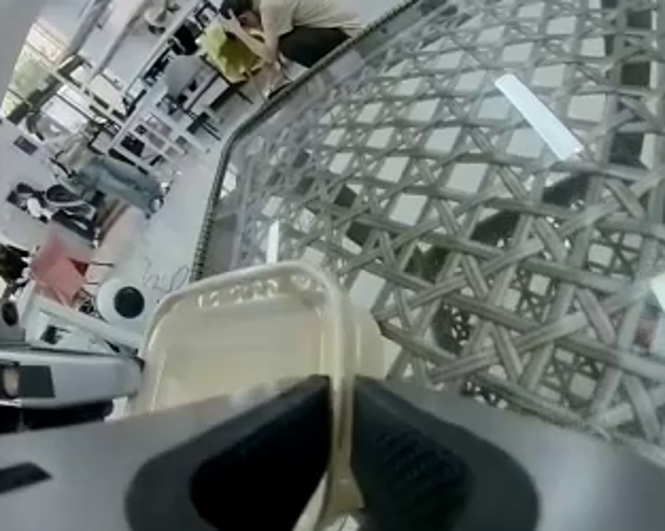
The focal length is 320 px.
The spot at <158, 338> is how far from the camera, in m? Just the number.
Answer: 0.186
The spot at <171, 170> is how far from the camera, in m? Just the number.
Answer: 3.379
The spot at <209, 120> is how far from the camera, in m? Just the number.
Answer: 3.268
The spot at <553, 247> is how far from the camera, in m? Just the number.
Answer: 0.129
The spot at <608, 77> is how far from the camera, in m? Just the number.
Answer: 0.130
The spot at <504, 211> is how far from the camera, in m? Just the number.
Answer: 0.151
